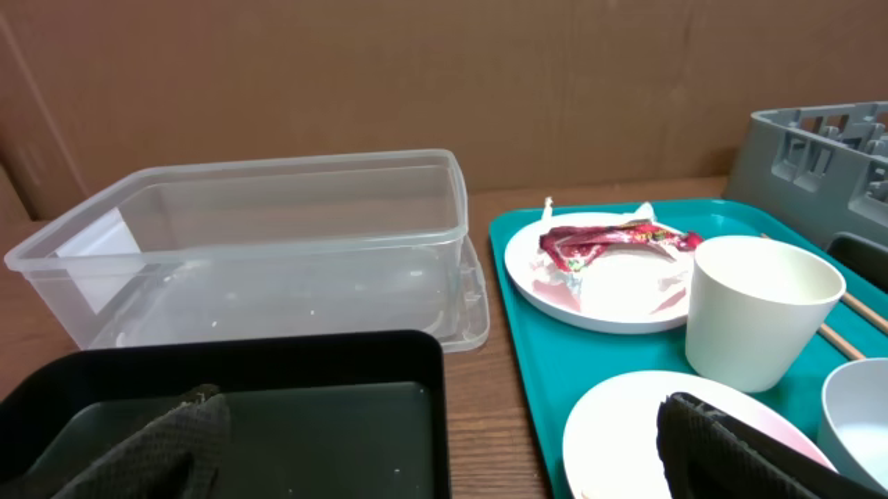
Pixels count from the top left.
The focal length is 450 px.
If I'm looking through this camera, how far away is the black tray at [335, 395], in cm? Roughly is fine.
31 cm
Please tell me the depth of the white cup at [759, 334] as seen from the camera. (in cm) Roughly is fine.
26 cm
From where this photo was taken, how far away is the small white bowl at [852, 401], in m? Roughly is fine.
0.26 m
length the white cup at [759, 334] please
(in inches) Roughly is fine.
4 in
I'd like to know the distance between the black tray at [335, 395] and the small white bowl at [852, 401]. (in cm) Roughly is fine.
32 cm
